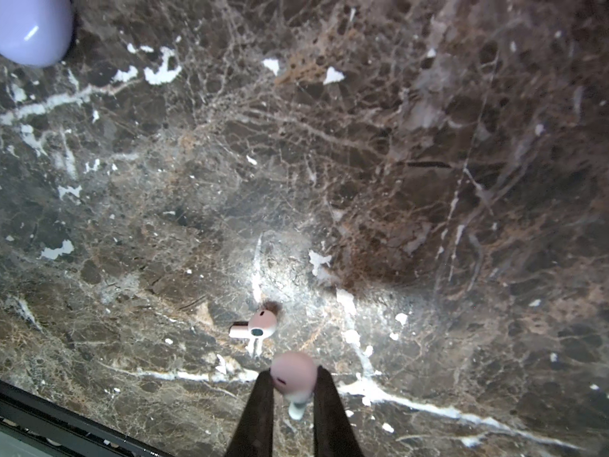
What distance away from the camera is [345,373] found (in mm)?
145

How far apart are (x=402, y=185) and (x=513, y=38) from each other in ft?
0.199

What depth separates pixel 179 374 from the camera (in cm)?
16.9

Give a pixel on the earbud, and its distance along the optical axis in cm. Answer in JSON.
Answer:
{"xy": [292, 374], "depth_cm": 8.3}

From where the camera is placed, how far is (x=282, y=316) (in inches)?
5.68

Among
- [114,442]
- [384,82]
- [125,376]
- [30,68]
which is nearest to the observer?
[384,82]

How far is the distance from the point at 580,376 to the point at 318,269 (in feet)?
0.419

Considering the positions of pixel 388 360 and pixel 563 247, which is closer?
pixel 563 247

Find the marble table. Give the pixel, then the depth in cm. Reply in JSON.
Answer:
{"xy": [442, 158], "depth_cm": 11.4}

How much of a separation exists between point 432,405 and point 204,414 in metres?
0.147

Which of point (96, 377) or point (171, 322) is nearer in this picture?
point (171, 322)

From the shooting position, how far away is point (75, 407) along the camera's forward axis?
0.199m

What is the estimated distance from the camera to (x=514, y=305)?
0.122 metres

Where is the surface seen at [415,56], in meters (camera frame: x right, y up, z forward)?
(0.044, 0.064, 0.107)

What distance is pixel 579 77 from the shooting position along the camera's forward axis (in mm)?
100

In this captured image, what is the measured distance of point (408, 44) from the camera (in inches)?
4.20

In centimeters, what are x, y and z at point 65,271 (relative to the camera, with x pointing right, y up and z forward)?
(-16.6, -2.8, 16.7)

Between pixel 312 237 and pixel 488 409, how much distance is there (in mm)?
122

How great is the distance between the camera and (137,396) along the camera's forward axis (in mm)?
182
